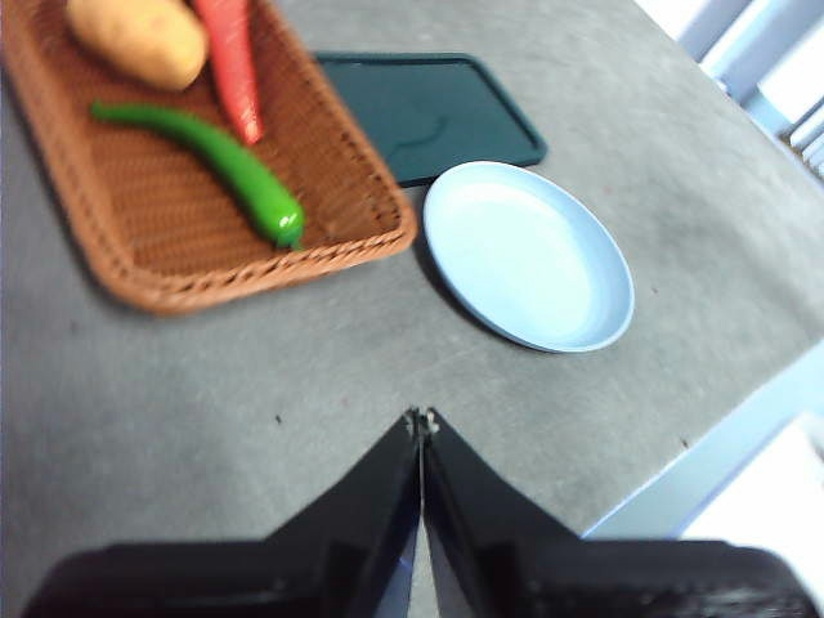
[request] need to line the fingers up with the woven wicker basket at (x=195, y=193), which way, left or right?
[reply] left
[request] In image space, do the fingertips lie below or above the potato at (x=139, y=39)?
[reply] below
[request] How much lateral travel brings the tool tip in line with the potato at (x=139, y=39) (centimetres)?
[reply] left 18.5
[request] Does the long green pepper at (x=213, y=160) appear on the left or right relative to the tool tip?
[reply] left
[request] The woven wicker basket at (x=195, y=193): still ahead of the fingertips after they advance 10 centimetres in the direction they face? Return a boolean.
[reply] true
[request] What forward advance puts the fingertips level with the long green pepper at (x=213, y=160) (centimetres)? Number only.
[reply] 29.6
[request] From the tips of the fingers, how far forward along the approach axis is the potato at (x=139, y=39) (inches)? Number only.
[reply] 12.4
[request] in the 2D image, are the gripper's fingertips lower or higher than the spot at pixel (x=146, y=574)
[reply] higher
